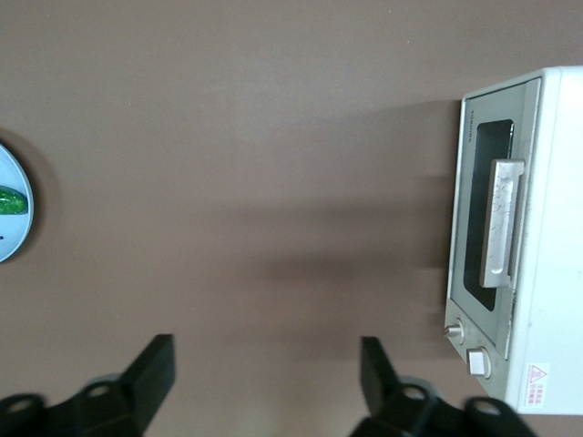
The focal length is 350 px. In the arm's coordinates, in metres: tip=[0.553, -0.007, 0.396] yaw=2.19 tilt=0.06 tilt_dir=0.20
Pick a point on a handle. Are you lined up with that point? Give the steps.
Handle: at (505, 172)
Going straight down, the gripper lands at: (297, 205)
Gap right in the picture ≈ 0.212 m
Gap up in the picture ≈ 0.056 m
Picture right, in the arm's axes = (cos(yaw), sin(yaw)) = (cos(2.19), sin(2.19)) = (-0.580, 0.814)
Picture up, in the arm's axes = (-sin(yaw), cos(yaw)) = (-0.814, -0.580)
Move = gap right × picture right + gap up × picture up = 0.212 × (-0.580, 0.814) + 0.056 × (-0.814, -0.580) = (-0.169, 0.140) m
New position = tip + move = (0.553, -0.007) + (-0.169, 0.140) = (0.384, 0.133) m
Distance to move = √((-0.169)² + 0.140²) = 0.219 m
Lined up (within 0.02 m)? 0.219 ≥ 0.02, so no
